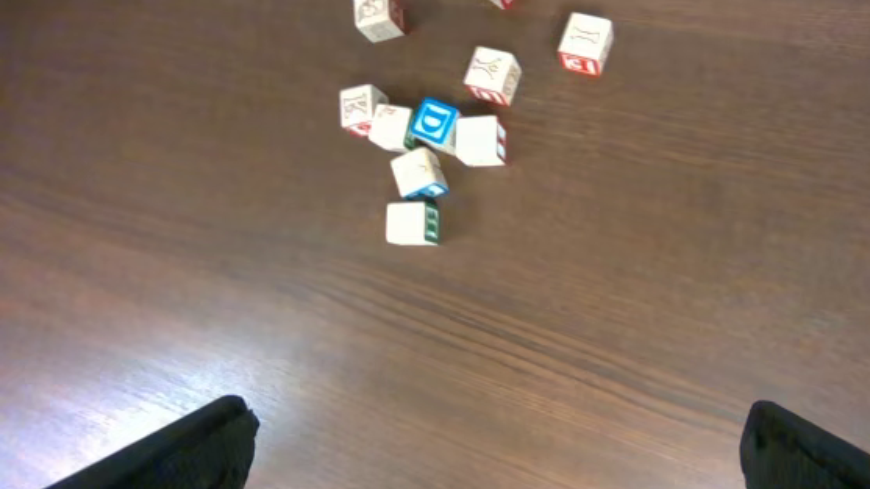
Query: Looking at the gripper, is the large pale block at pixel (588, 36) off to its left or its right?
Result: right
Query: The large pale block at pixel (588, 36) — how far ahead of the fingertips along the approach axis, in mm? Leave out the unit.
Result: 318
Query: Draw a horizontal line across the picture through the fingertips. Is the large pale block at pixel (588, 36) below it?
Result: no
